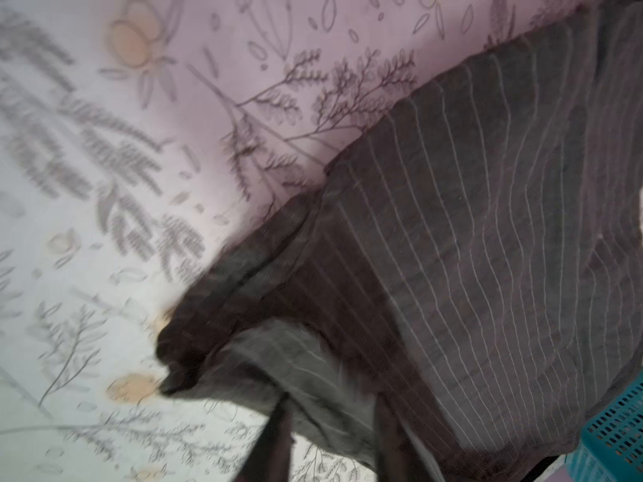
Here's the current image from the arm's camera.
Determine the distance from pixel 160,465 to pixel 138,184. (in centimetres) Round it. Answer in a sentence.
Pixel 138,184 lies at a distance from pixel 160,465 of about 16 cm.
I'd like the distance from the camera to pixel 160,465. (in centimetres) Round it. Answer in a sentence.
From the lens, pixel 160,465 is about 16 cm away.
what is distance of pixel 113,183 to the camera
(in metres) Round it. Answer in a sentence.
Pixel 113,183 lies at roughly 0.10 m from the camera.
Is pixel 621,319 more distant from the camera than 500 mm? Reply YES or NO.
NO
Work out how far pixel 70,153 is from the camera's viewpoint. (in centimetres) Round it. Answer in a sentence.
Pixel 70,153 lies at roughly 9 cm from the camera.
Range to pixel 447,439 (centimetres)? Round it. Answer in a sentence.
Pixel 447,439 lies at roughly 25 cm from the camera.
